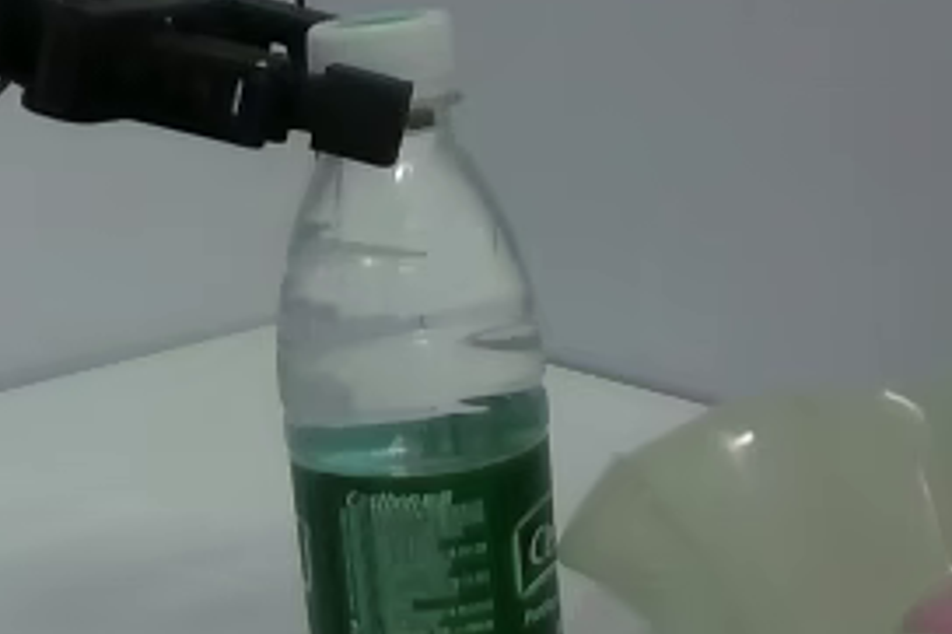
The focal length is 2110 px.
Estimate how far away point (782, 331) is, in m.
0.73
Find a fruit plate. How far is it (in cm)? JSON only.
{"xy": [782, 534], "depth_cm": 54.5}
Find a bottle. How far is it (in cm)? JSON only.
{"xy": [414, 397], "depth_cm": 45.3}
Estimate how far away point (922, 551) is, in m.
0.55
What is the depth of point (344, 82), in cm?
44.9
